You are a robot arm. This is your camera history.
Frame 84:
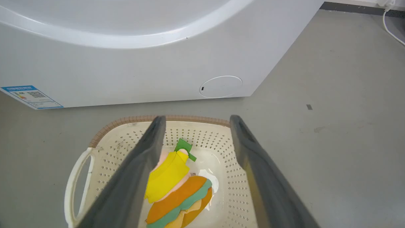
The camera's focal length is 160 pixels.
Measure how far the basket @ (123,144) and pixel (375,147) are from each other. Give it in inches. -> approximately 30.1 inches
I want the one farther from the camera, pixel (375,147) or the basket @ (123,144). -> pixel (375,147)
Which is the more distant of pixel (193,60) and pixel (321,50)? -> pixel (321,50)
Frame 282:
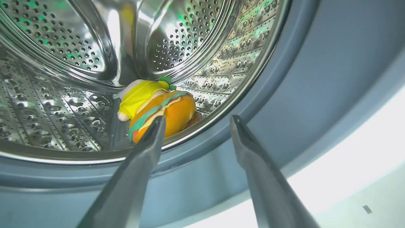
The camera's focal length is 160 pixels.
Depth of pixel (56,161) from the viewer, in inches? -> approximately 6.7 inches
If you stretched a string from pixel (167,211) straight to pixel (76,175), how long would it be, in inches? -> approximately 4.4 inches
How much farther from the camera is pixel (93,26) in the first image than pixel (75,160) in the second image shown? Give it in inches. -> 2.6 inches
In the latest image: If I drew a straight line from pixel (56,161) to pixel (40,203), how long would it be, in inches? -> approximately 1.7 inches
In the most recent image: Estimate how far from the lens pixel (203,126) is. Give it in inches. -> approximately 7.2 inches
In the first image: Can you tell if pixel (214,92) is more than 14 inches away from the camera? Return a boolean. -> true
